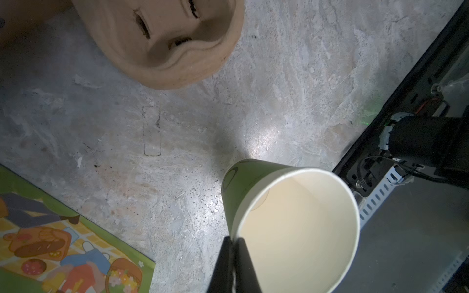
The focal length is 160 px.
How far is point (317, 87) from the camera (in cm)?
22.6
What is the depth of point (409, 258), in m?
0.357
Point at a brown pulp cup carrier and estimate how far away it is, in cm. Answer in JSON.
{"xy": [168, 42], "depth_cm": 14.4}
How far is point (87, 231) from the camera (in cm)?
18.0
